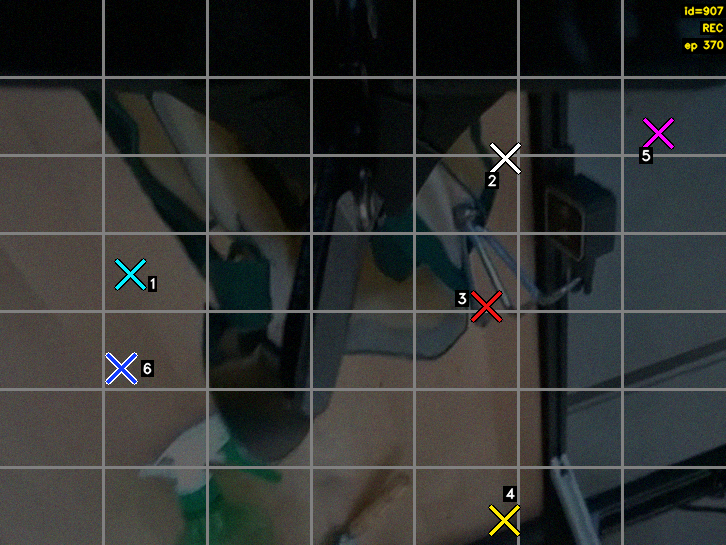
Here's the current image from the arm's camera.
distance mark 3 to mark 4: 0.321 m.
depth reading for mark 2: 0.331 m.
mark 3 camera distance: 0.392 m.
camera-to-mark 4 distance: 0.562 m.
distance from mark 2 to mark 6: 0.305 m.
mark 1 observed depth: 0.323 m.
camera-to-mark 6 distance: 0.358 m.
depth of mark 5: 1.268 m.
